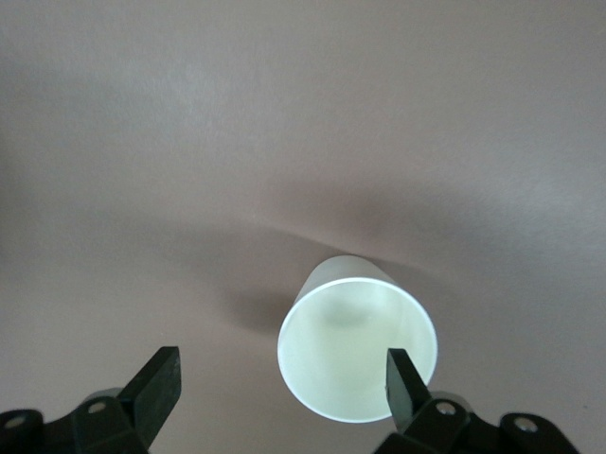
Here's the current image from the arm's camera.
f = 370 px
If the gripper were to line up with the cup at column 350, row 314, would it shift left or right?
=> Right
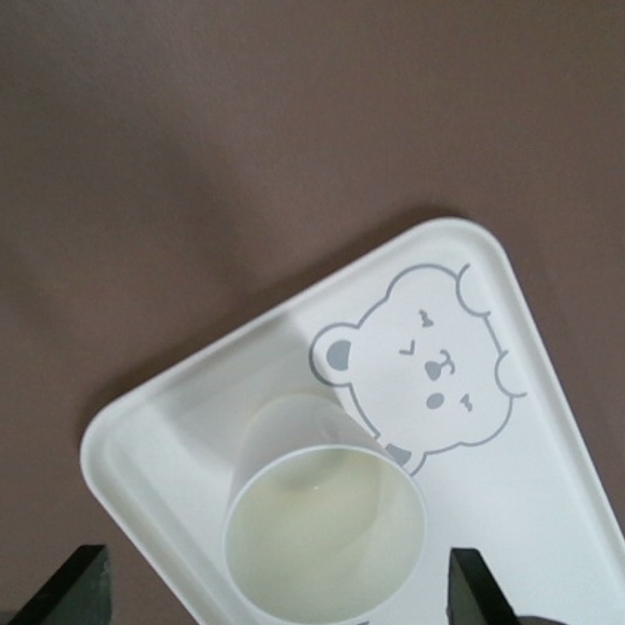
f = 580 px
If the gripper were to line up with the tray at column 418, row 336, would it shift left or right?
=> Right
